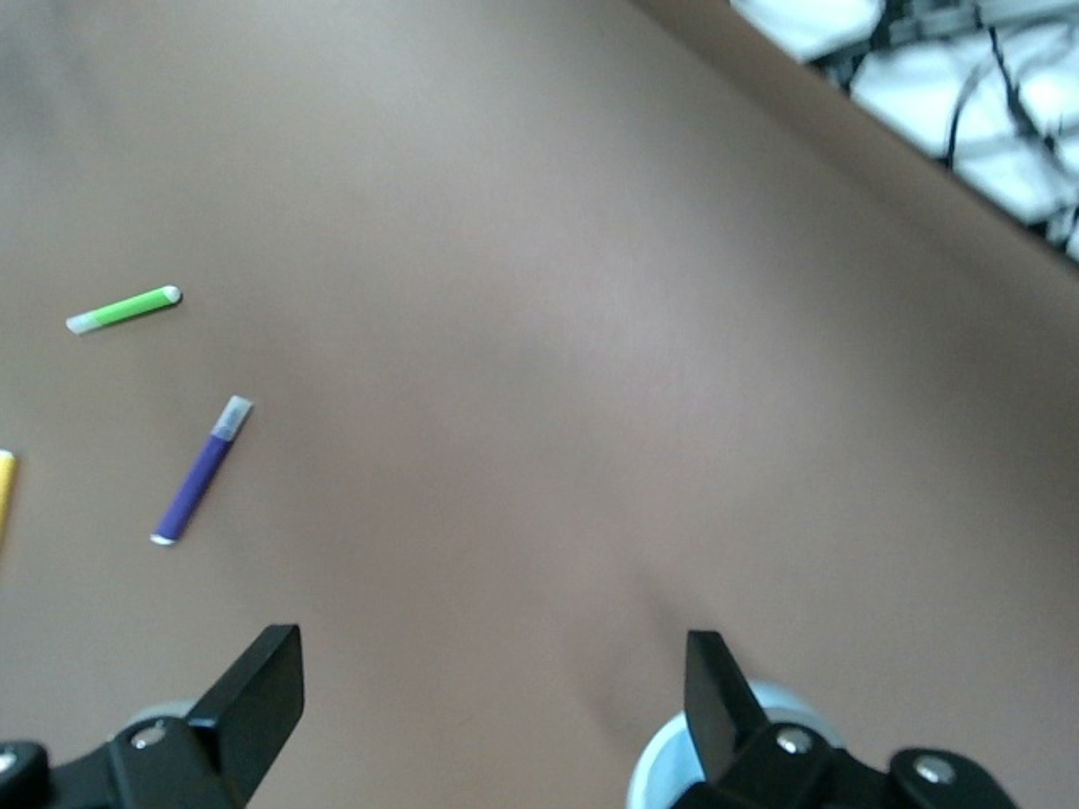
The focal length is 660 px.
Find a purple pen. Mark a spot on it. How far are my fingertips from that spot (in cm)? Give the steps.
Where the fingertips would meet: at (500, 644), depth: about 16.4 cm
Purple pen: at (199, 474), depth: about 51.7 cm
Forward = object depth - fingertip depth = 51.7 - 16.4 = 35.3 cm
Right of the fingertips: about -26.3 cm
Down from the fingertips: about -0.6 cm
Straight-line distance = sqrt(forward^2 + right^2 + down^2) = sqrt(35.3^2 + (-26.3)^2 + (-0.6)^2) = 44.0 cm
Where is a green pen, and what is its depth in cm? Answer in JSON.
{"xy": [123, 310], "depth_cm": 60.4}
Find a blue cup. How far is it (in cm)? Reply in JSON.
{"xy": [661, 772], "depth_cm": 27.5}
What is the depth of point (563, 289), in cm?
45.7
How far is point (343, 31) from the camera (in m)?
0.608
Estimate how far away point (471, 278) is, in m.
0.486
